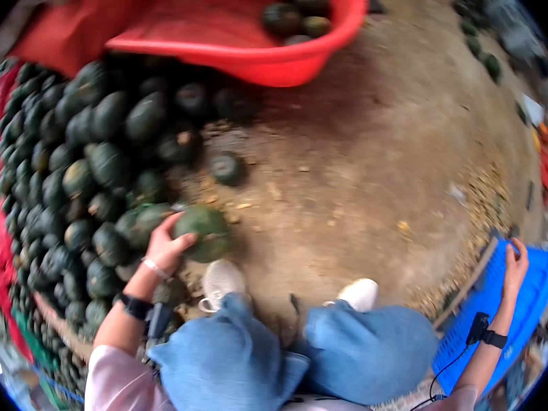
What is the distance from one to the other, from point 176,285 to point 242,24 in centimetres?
65.4

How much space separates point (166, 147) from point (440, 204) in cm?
75.0

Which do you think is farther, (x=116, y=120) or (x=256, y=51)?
(x=116, y=120)

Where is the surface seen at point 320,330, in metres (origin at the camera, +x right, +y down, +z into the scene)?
(0.056, 0.148, 0.214)

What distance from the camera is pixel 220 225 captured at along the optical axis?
0.363 m

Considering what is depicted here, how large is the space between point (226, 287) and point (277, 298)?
14.1 centimetres

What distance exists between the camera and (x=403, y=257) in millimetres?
514

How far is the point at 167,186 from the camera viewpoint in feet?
1.513

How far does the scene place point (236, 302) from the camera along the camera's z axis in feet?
1.423

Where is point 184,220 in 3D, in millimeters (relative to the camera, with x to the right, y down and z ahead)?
(-155, 27, 344)

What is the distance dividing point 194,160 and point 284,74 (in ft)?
0.939

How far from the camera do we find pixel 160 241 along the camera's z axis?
0.326 meters

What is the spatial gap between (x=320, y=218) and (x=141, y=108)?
18.16 inches

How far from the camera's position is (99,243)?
349mm

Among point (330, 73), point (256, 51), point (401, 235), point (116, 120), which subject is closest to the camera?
point (256, 51)

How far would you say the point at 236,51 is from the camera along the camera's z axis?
0.773 feet

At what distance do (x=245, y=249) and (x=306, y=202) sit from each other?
18.6cm

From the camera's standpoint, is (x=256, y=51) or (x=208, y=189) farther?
(x=208, y=189)

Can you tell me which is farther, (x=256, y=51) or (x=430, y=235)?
(x=430, y=235)

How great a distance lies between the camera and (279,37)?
0.373 metres

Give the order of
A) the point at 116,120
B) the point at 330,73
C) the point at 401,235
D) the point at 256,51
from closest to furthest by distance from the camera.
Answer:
the point at 256,51 < the point at 116,120 < the point at 330,73 < the point at 401,235

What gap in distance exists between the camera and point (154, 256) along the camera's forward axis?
0.313 meters

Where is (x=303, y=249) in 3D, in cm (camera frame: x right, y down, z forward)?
(7.1, 10.8, 50.4)
